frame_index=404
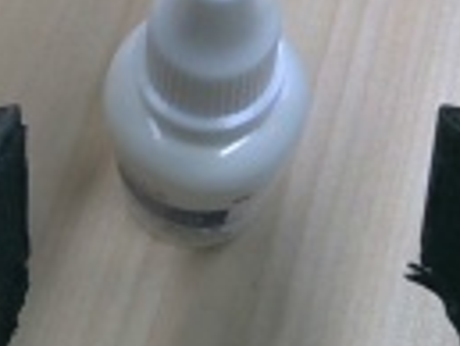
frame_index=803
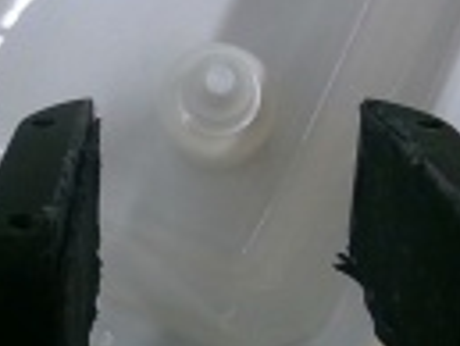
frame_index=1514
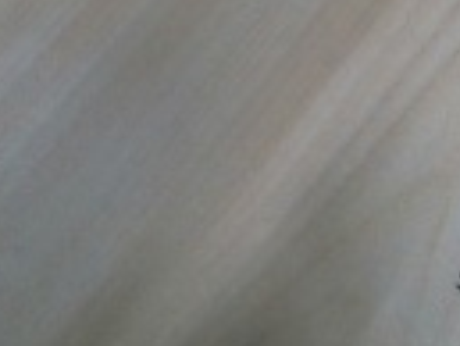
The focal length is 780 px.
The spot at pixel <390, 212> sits 14.8cm from the camera.
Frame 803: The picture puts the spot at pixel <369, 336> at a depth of 11.2cm.
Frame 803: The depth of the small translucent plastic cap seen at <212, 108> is 25.4cm.
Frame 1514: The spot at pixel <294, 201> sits 14.7cm from the camera.
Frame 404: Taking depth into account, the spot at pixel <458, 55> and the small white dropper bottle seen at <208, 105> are 9.7cm apart.
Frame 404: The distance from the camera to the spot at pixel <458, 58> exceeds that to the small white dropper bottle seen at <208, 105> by 7.9cm.
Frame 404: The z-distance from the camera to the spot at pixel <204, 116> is 10.1cm.
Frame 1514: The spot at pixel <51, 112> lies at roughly 14.8cm from the camera.
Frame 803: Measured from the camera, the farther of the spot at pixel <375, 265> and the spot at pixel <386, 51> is the spot at pixel <386, 51>.
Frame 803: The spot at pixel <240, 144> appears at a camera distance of 25.4cm.
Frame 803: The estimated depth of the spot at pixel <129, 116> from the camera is 25.5cm.
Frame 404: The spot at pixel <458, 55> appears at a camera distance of 17.8cm.
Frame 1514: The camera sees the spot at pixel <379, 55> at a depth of 15.7cm.
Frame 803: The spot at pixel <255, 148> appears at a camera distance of 25.5cm.
